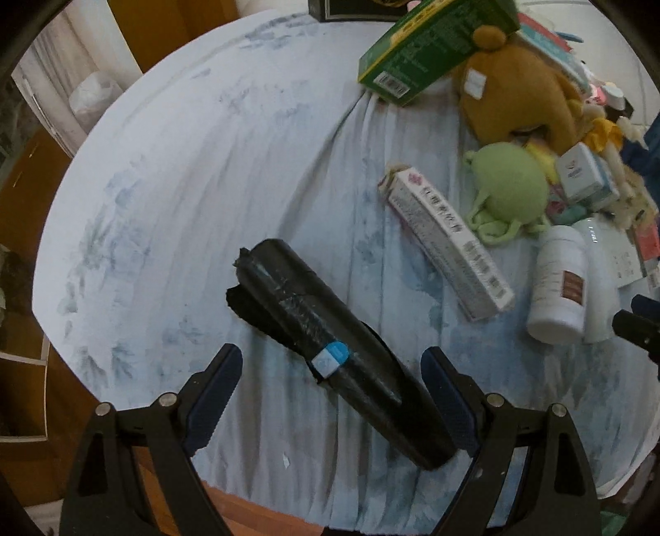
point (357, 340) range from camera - 11.6 cm
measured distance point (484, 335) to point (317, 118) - 22.3 cm
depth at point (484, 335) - 14.1 cm
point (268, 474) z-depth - 12.1 cm
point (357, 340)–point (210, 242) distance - 12.3 cm
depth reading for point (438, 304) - 14.8 cm
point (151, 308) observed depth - 15.3 cm
